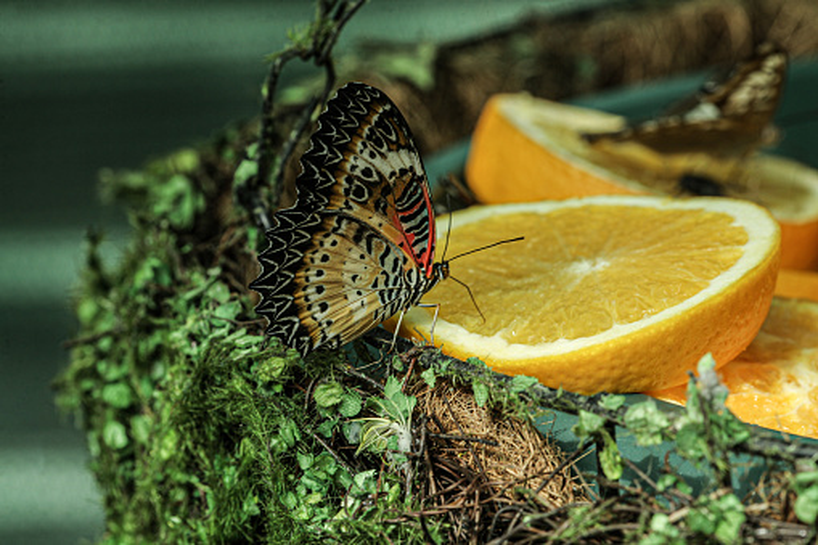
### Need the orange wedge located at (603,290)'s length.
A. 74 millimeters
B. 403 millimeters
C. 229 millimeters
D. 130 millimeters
A

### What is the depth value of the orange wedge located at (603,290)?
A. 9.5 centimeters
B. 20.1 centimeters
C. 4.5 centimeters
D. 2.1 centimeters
B

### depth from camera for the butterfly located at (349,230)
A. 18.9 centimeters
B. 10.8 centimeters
A

